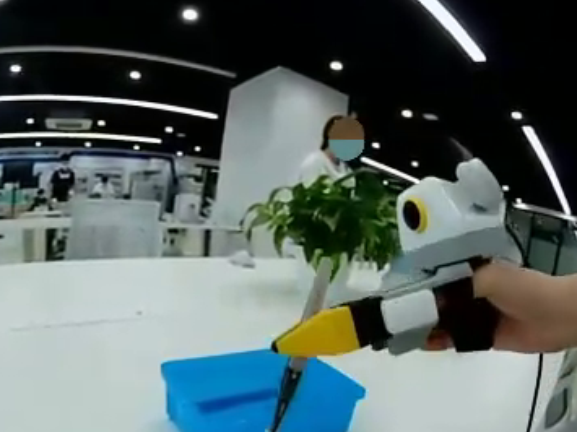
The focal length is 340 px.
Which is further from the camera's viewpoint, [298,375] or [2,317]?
[2,317]

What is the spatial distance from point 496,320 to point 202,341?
16.07 inches

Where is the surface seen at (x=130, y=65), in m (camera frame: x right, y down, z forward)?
(-1.765, -1.922, 3.540)

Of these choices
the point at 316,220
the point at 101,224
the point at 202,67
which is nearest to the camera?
the point at 316,220

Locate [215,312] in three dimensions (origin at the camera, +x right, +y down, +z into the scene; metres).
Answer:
(-0.139, 0.182, 0.623)

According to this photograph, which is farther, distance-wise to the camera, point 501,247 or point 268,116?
point 268,116

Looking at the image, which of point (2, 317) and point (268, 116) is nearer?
point (2, 317)

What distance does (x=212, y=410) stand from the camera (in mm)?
294

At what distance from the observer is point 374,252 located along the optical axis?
795 millimetres

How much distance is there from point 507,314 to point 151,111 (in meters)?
5.149

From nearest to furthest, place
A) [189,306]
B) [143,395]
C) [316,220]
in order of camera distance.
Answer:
[143,395]
[189,306]
[316,220]

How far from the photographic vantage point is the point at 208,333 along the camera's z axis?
51.5 cm

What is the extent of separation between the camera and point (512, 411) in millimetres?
356

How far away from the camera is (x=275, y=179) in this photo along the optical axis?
3123mm

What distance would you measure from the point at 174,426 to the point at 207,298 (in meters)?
0.466

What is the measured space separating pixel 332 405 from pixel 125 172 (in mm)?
4966

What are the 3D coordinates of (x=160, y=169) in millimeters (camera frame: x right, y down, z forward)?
(-1816, -741, 4731)

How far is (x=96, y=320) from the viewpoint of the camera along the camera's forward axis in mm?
490

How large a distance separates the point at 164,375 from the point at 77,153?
16.696 ft

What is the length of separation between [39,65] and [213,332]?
14.152ft

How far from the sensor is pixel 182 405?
230 mm

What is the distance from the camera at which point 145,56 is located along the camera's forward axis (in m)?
3.285

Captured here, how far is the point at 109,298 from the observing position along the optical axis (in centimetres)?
62.1
